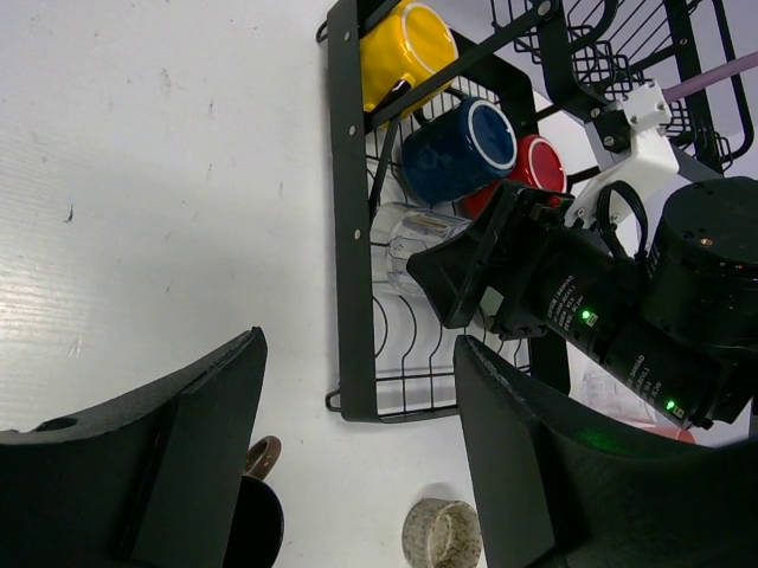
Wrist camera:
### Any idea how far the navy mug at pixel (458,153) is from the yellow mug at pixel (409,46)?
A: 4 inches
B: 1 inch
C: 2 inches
A

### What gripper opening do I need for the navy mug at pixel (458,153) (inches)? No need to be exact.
3 inches

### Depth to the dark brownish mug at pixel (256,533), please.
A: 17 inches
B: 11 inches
B

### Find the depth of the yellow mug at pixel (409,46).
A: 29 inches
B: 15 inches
B

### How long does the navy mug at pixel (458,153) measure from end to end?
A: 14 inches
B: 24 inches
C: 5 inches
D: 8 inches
C

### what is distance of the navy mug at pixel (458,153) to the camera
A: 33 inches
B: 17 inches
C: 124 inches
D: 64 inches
B

